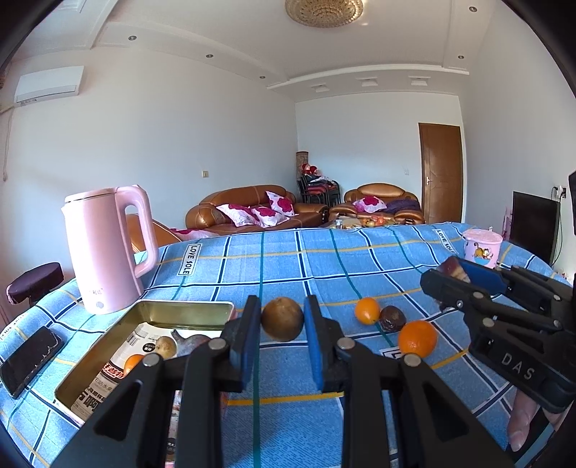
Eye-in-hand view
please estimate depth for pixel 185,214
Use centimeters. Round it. 249 cm
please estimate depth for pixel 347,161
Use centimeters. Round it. 405 cm
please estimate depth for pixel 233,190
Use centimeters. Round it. 287 cm
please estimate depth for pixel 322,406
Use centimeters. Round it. 15 cm
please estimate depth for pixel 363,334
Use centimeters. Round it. 24 cm
